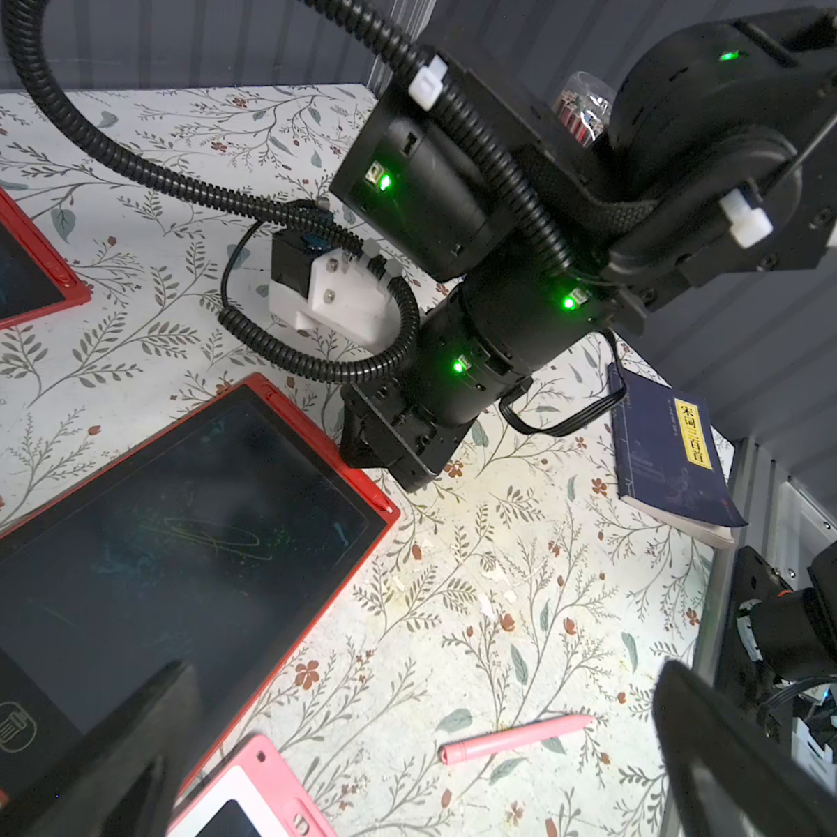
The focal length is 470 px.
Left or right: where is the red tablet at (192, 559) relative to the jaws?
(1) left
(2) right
1
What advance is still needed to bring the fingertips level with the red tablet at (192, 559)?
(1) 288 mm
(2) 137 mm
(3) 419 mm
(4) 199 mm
2
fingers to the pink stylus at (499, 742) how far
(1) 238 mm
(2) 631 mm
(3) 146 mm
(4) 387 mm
1
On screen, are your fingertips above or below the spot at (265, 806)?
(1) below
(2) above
2
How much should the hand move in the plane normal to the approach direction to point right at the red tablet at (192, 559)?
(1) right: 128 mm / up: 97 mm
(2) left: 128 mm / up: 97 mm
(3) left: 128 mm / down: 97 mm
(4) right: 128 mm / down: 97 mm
3
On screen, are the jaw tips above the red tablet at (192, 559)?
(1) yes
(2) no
2
